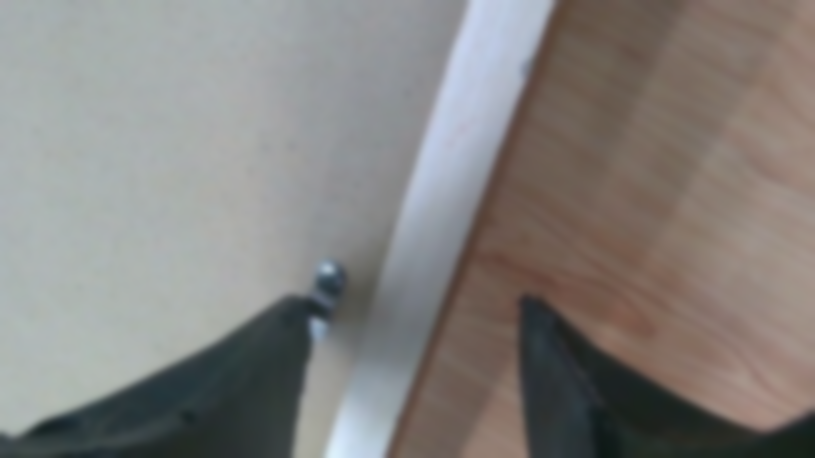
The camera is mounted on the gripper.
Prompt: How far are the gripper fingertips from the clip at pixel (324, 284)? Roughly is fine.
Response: 25 millimeters

